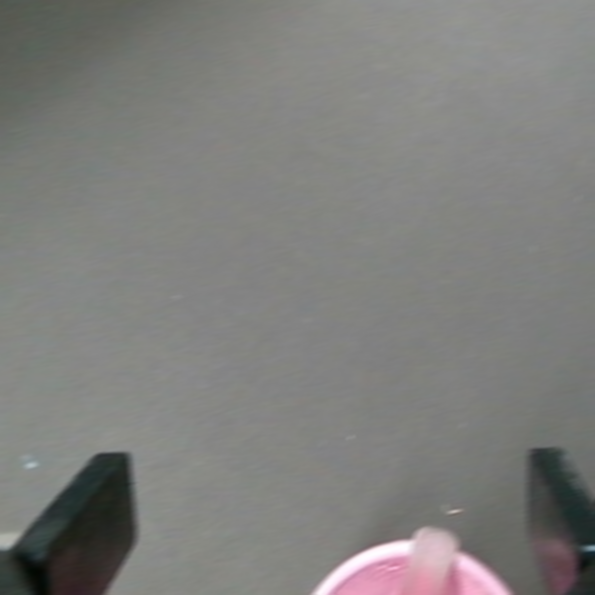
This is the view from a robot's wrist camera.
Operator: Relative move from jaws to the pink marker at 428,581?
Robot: 1.2 inches right, 3.3 inches down and 3.9 inches forward to get there.
